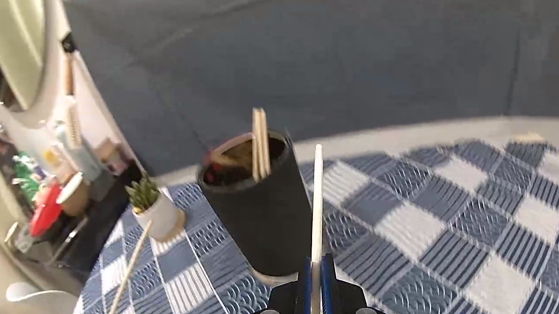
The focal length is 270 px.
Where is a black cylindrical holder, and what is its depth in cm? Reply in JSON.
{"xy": [265, 215], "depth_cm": 25.7}
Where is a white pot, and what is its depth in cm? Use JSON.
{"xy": [166, 216], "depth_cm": 43.2}
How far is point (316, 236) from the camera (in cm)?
13.5
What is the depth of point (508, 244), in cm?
28.0
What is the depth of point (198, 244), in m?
0.425
